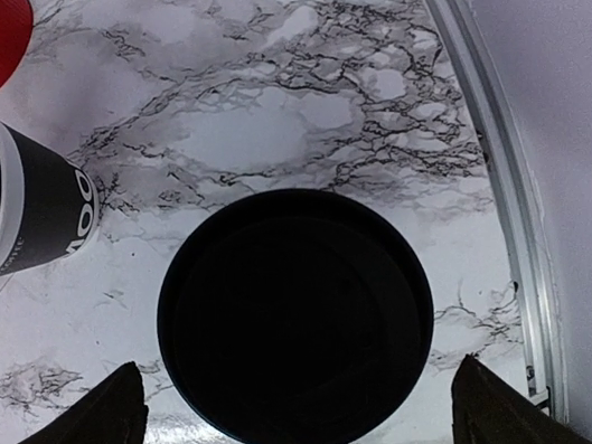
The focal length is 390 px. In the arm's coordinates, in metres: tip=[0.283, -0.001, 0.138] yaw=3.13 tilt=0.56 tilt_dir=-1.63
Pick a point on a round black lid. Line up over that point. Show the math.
Round black lid: at (296, 313)
Where the gripper would land: (297, 371)
Offset right in the picture ≈ 0.000 m
Offset up in the picture ≈ 0.019 m
Picture right, in the arm's axes = (cos(yaw), sin(yaw)) = (cos(3.13), sin(3.13)) = (-1.000, 0.012)
Picture up, in the arm's axes = (-sin(yaw), cos(yaw)) = (-0.012, -1.000)
Move = offset right × picture right + offset up × picture up = 0.000 × (-1.000, 0.012) + 0.019 × (-0.012, -1.000) = (0.000, -0.019) m
Target = tip + move = (0.283, -0.001) + (0.000, -0.019) = (0.283, -0.020) m
Length of the move = √(0.000² + (-0.019)²) = 0.019 m
Lined up already (within 0.02 m)? 0.019 < 0.02, so yes
